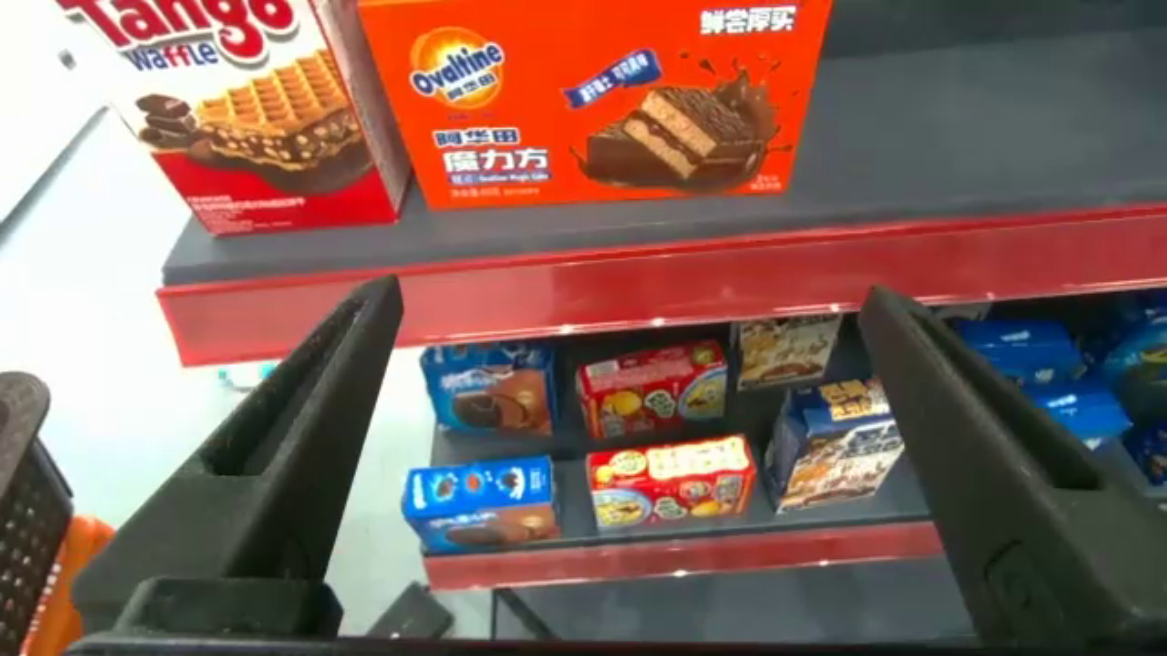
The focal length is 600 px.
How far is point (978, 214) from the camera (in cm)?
23.0
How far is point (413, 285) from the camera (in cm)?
24.6
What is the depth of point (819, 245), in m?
0.229
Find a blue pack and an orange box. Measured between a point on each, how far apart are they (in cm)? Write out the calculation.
Blue pack: at (480, 503), depth: about 46.9 cm
Orange box: at (573, 101), depth: about 22.1 cm
Difference in the image plane: about 23.2 cm
Depth difference = 46.9 - 22.1 = 24.8 cm
Total distance = sqrt(difference in the image plane^2 + depth difference^2) = sqrt(23.2^2 + 24.8^2) = 34.0 cm
